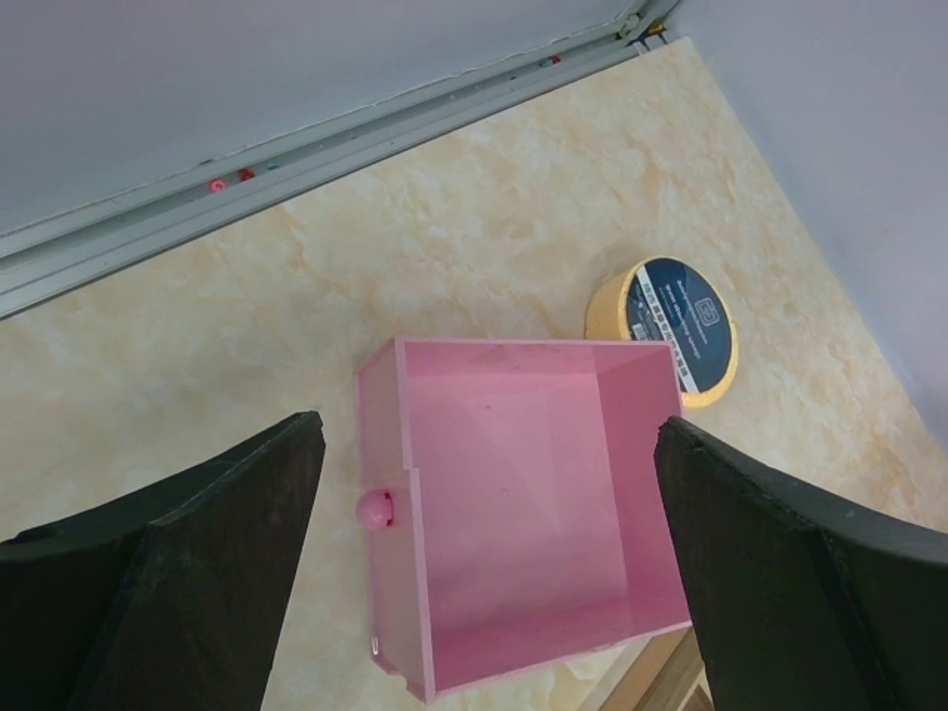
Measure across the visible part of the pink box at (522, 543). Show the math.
Physical span ≈ 15.1 cm
Edges: (514, 340), (528, 667)
Span in the image = √((528 − 514)² + (667 − 340)²) = 327 px
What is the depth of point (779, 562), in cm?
8.3
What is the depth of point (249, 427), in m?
0.286
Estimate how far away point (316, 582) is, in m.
0.283
